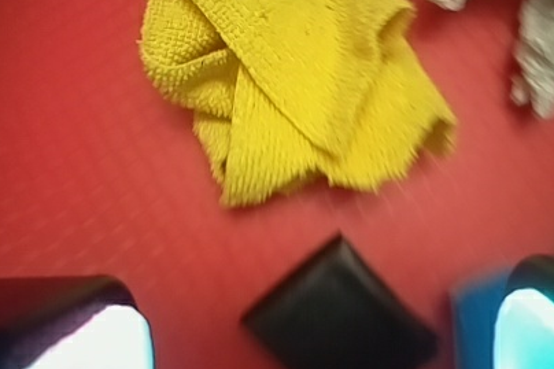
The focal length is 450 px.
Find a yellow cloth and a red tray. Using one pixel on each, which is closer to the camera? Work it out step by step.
Yellow cloth: pixel (305, 85), depth ≈ 14.5 cm
Red tray: pixel (40, 161), depth ≈ 17.6 cm
Depths: 14.5 < 17.6
Closer to the camera: yellow cloth
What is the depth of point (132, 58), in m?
0.183
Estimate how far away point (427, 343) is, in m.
0.141
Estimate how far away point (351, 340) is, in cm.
14.1
